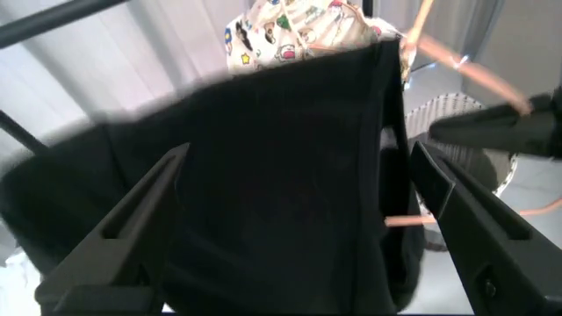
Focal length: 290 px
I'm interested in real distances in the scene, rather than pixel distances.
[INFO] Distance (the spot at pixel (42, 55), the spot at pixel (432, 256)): 166.9 cm.
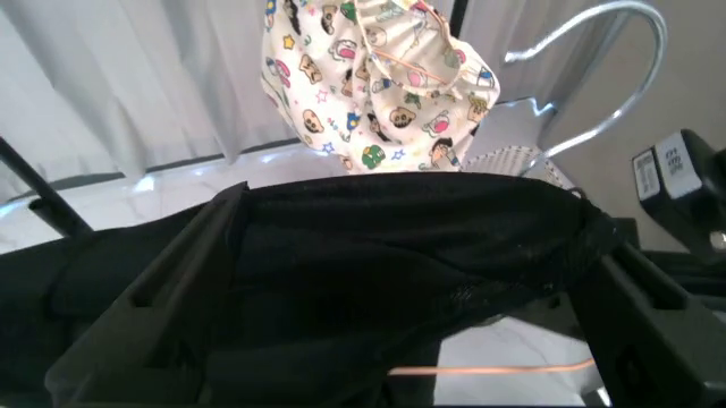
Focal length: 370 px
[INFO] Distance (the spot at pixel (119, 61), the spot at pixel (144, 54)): 8.3 cm.
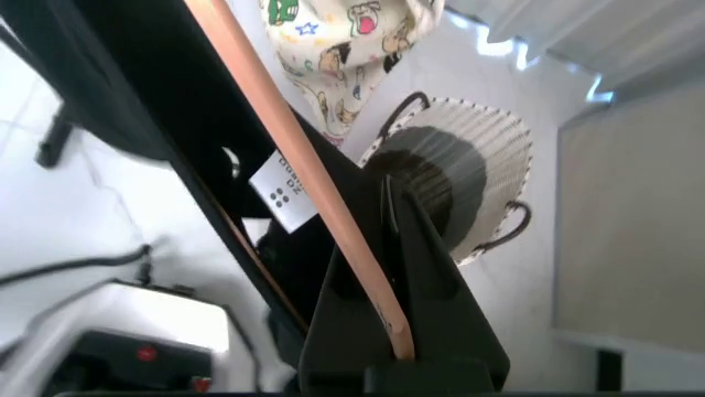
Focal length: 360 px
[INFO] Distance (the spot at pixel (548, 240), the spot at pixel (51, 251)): 157.7 cm.
